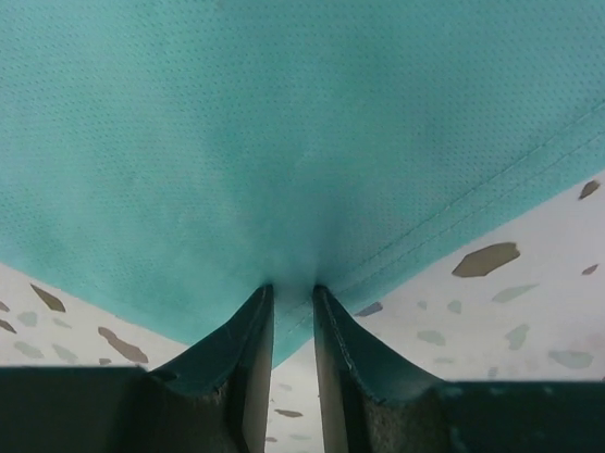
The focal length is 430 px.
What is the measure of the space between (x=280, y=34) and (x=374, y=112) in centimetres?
2.9

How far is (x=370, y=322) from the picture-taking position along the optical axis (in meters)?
0.16

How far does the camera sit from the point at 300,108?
4.19 inches

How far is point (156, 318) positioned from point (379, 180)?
0.346 feet

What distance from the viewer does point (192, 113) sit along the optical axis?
4.33 inches

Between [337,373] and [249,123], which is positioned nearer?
[337,373]

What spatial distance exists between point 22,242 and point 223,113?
91 mm

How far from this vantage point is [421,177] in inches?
4.55

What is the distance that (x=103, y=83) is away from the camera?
107 mm

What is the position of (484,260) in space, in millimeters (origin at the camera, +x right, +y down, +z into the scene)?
(56, 10, 131)

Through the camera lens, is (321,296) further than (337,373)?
Yes

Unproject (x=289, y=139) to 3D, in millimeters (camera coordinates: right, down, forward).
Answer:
(-3, -22, 112)

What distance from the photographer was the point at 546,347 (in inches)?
6.42

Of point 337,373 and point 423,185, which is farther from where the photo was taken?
point 423,185

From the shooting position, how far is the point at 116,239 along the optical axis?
140mm

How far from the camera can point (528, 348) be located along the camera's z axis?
0.16 m

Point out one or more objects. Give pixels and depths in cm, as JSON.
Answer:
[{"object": "teal t-shirt", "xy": [267, 118], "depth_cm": 10.9}]

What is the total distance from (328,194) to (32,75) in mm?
81
